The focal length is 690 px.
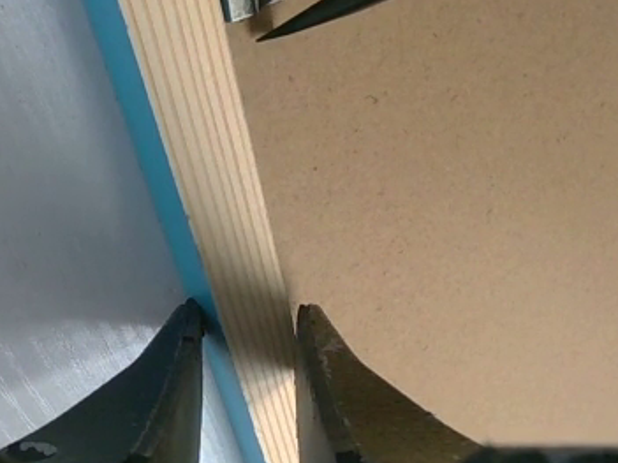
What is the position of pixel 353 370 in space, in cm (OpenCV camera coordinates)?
(0.6, 2.1, 10.4)

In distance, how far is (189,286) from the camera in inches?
5.52

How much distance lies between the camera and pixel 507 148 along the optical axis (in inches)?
6.73

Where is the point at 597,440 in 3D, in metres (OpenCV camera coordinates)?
(0.122, 0.089, 0.300)

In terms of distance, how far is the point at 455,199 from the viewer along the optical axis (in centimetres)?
16.9

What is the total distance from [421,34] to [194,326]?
0.237 feet

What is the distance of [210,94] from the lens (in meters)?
0.107

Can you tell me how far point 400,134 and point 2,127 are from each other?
0.080 metres

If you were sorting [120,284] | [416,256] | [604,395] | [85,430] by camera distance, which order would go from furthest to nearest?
[604,395] > [416,256] > [120,284] > [85,430]

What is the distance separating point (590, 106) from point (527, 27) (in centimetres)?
3.8

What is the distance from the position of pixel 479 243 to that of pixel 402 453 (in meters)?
0.118

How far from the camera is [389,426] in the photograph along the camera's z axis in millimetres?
83

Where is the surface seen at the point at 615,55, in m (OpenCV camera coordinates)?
(0.075, -0.043, 0.175)

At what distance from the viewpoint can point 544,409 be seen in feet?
0.840

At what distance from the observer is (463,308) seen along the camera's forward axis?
19.5 centimetres

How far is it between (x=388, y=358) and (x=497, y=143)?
0.205ft

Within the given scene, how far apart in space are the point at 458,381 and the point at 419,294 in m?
0.046

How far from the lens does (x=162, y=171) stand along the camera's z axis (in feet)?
0.374

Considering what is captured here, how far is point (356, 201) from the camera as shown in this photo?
0.151m

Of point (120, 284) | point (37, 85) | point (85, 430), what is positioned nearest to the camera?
point (85, 430)

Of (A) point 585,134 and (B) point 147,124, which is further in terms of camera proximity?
(A) point 585,134

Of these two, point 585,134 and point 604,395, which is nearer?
point 585,134

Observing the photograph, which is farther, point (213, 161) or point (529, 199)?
point (529, 199)
